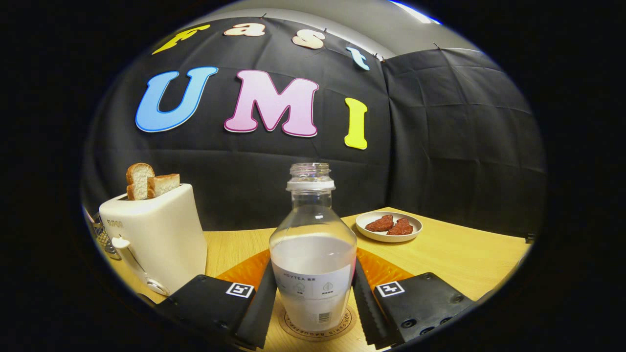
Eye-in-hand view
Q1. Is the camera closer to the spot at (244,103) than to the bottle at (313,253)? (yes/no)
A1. No.

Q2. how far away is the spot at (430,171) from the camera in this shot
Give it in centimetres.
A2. Around 80.9 centimetres.

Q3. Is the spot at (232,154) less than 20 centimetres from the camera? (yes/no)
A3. No.

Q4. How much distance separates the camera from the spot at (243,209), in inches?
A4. Around 18.3 inches.

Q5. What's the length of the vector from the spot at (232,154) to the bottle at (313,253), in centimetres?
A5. Around 45.4 centimetres.

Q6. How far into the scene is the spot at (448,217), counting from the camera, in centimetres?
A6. Around 70.0 centimetres.

